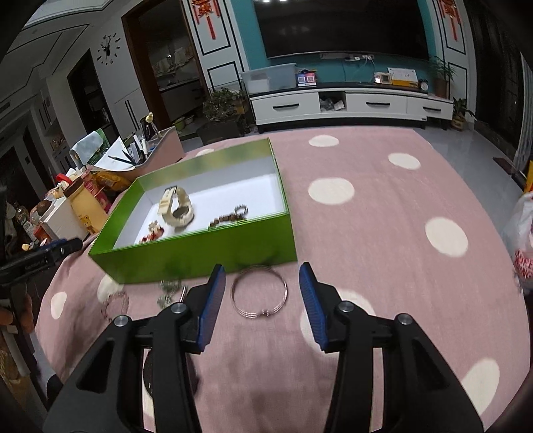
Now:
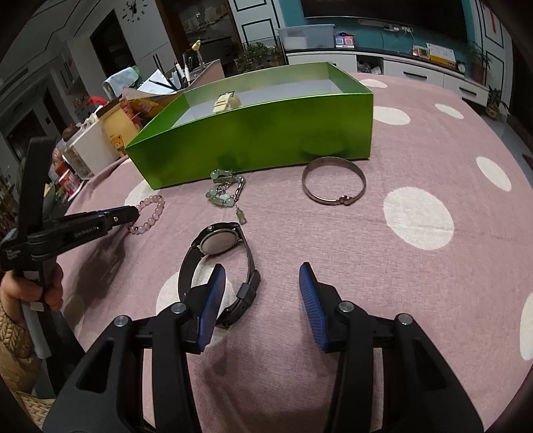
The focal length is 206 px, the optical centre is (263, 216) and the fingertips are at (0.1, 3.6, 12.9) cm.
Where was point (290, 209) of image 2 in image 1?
[220, 321]
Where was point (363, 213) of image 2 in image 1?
[282, 325]
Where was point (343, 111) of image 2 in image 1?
[266, 231]
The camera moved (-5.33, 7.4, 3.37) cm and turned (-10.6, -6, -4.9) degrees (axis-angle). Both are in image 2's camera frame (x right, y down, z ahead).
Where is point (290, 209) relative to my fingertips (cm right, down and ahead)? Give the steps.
Match in image 1: (220, 321)
Lens distortion: too large to triangulate
Estimated depth ≈ 17.5 cm
Right of the camera = (x - centre x) * depth / focal length = (290 - 263) * 17.5 / 206 = 2.3 cm
Down from the camera = (y - centre y) * depth / focal length = (209 - 216) * 17.5 / 206 = -0.6 cm
From the fingertips = (right, down, depth) - fingertips = (2.3, -0.6, 17.5) - (0.1, 3.6, 12.9) = (2.2, -4.2, 4.6) cm
Between the fingers? no
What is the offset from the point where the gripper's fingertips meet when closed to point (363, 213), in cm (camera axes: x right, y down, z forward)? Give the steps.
Match in image 1: (282, 325)
Lens distortion: too large to triangulate
Estimated depth ≈ 15.4 cm
Right of the camera ≈ 8.1 cm
Down from the camera ≈ -0.2 cm
From the fingertips = (right, down, depth) - fingertips = (8.1, -0.2, 15.4) - (0.1, 3.6, 12.9) = (8.0, -3.8, 2.5) cm
Between the fingers? no
